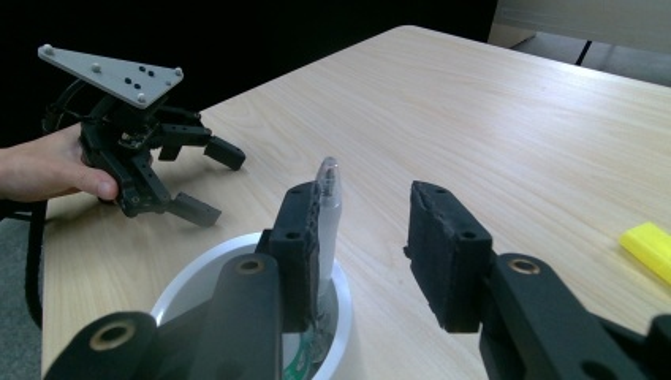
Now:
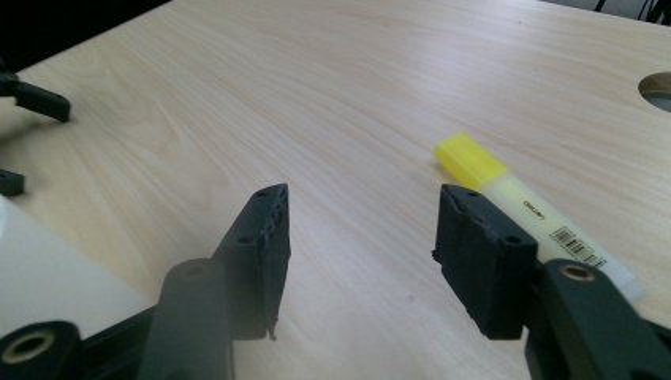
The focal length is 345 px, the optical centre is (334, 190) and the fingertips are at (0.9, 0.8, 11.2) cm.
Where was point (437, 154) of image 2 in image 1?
[623, 240]
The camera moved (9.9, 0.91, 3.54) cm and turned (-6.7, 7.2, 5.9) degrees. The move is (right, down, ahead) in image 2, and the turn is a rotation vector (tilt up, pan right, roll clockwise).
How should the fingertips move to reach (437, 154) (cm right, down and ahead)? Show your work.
In image 1: (623, 240)
Lens distortion: small
Without the rotation = (623, 240) rotated by (6.7, -7.2, -5.9) degrees = (556, 172)
Shift in x = 556 − 437 = 119 px
Pixels from centre = 556 − 334 = 222 px
Depth = (focal length × move right − pixels from centre × move ahead) ÷ shift = (345 × 9.9 − 222 × 3.54) ÷ 119 = (3415.5 − 785.88) ÷ 119 = 2629.62 ÷ 119 = 22.1 cm
Right of the camera = (x − centre x) × depth ÷ focal length = (437 − 334) × 22.1 ÷ 345 = 6.6 cm
Down from the camera = (y − centre y) × depth ÷ focal length = (154 − 190) × 22.1 ÷ 345 = -2.3 cm
Offset = (right, down, depth) − fingertips = (6.6, -2.3, 22.1) − (0.9, 0.8, 11.2) = (5.7, -3.1, 10.9) cm
Is that point where the fingertips would close? no
